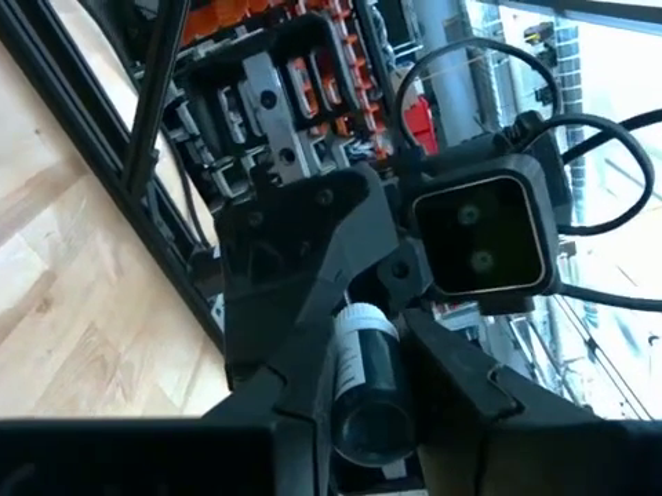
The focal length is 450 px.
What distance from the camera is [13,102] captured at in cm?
35.9

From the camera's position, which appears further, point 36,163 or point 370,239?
point 36,163

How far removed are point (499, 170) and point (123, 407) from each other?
1.183 ft

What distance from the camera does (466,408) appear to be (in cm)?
6.6

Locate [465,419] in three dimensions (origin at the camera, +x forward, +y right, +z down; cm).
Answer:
(6.6, 2.0, 2.5)

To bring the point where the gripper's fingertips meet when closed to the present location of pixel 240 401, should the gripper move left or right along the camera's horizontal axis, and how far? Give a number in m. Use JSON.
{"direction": "left", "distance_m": 0.022}

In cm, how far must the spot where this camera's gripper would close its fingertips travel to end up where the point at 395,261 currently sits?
6.7

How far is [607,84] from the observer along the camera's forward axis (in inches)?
152.33

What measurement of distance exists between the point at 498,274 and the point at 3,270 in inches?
12.74

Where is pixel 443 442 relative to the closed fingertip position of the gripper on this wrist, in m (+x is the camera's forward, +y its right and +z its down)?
(-0.034, 0.010, 0.014)

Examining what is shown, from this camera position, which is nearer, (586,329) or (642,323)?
(642,323)

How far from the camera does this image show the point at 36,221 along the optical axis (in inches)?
13.67

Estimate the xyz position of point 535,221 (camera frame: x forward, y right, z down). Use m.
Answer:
(0.167, 0.076, -0.010)

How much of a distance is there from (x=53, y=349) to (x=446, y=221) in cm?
30.7

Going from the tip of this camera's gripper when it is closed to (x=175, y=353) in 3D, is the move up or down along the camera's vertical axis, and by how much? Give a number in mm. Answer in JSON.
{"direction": "down", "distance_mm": 93}

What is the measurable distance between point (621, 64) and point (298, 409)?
465.8cm

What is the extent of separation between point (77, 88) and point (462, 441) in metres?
0.47

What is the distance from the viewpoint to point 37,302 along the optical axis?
32.7 centimetres

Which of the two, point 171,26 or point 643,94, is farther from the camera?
point 643,94

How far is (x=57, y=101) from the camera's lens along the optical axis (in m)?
0.40

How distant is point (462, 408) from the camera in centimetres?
6.7

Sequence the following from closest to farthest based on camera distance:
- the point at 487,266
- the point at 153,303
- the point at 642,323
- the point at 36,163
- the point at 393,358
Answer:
the point at 393,358
the point at 487,266
the point at 36,163
the point at 153,303
the point at 642,323

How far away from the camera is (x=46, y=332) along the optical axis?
32.6cm

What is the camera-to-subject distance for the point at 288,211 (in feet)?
0.47

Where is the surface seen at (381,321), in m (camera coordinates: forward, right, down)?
(0.102, 0.011, 0.017)

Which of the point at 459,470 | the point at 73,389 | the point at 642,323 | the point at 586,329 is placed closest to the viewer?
the point at 459,470

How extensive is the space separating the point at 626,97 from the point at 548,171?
14.548 ft
